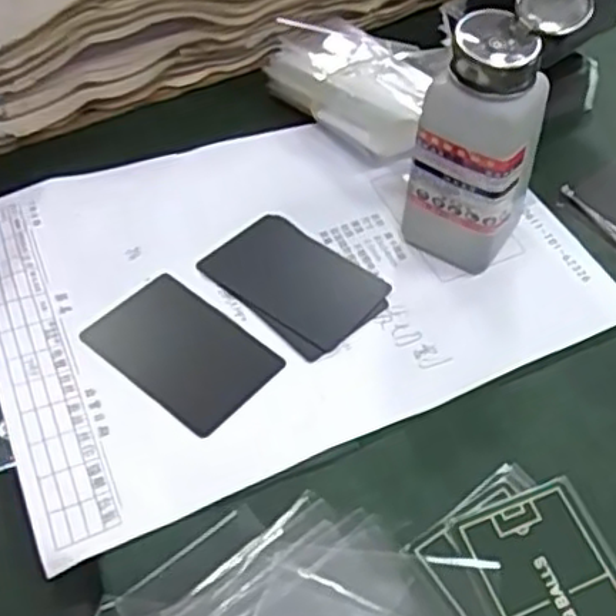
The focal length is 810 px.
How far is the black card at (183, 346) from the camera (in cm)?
38.3
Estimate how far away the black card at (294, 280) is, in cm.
42.2
